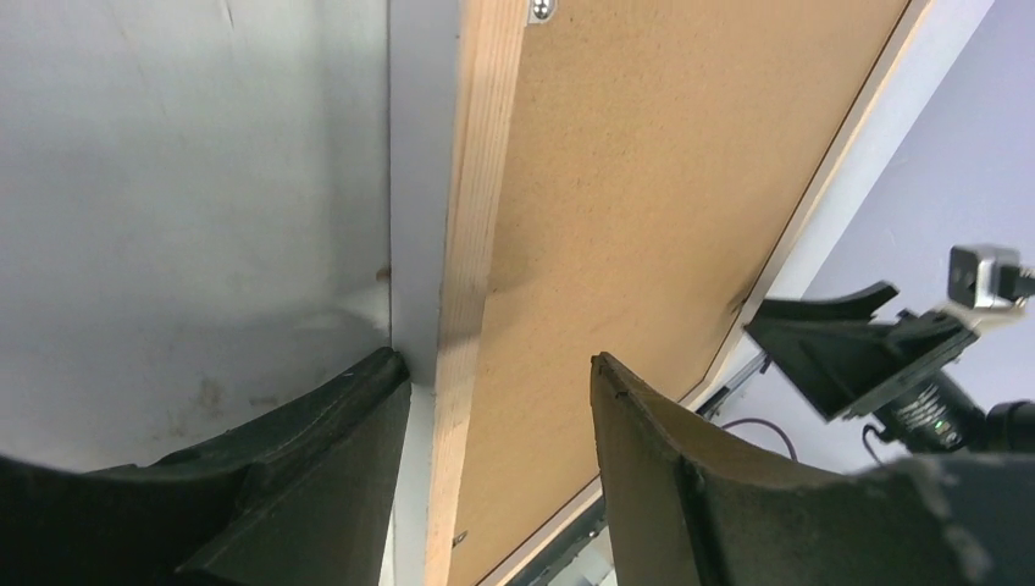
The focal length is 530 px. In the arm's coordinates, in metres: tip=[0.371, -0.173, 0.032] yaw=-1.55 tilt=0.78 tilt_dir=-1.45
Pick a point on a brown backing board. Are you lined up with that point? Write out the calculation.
Brown backing board: pixel (684, 100)
Where the gripper would land if it went straight down: (483, 348)
Error right in the picture: about 0.106 m
Error up in the picture: about 0.035 m
Picture right, in the arm's axes = (cos(yaw), sin(yaw)) = (cos(-1.55), sin(-1.55)) = (0.021, -1.000)
Picture up, in the arm's axes = (-sin(yaw), cos(yaw)) = (1.000, 0.021)
Move = error right * picture right + error up * picture up = 0.106 * (0.021, -1.000) + 0.035 * (1.000, 0.021) = (0.037, -0.105) m
New position = tip + move = (0.371, -0.173) + (0.037, -0.105) = (0.408, -0.278) m
Length of the move = sqrt(0.037^2 + (-0.105)^2) = 0.111 m
Lined up (within 0.02 m)? 0.111 >= 0.02, so no
